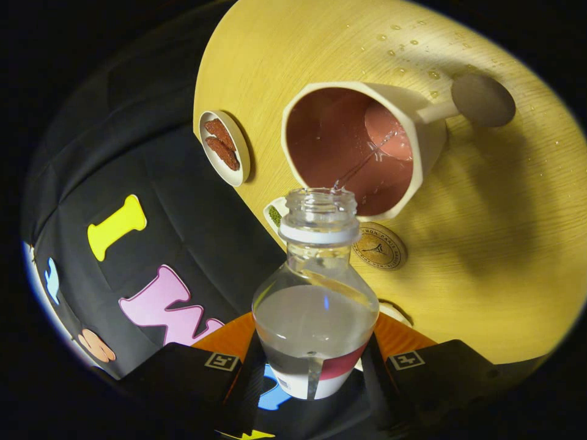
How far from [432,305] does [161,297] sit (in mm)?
731

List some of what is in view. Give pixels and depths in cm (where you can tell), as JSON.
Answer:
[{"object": "round tan coaster", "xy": [379, 246], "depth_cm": 26.6}, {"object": "cream cup", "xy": [364, 150], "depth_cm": 18.1}, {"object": "small cream dish", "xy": [224, 148], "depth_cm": 40.0}, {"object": "clear plastic bottle", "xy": [315, 299]}, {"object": "wooden table", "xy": [501, 244]}]

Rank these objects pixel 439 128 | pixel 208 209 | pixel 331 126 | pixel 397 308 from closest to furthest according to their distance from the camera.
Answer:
pixel 439 128 < pixel 331 126 < pixel 397 308 < pixel 208 209

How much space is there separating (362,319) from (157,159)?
908 millimetres

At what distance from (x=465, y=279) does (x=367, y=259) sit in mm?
164

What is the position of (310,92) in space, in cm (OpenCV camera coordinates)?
(0.8, -9.2, 10.1)

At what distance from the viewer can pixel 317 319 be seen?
76 millimetres

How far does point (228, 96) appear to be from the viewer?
30.3cm

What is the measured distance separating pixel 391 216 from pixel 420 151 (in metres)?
0.045

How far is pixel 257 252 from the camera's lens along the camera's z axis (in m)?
0.634

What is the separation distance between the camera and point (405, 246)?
0.241 m

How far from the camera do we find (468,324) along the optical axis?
20.2cm

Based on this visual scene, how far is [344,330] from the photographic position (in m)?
0.074

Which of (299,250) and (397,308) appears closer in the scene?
(299,250)

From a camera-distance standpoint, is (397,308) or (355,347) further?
(397,308)

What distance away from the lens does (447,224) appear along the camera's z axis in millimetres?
178

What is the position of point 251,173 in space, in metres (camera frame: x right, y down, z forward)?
(-0.101, -0.125, 0.449)

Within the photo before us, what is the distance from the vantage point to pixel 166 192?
2.055 feet
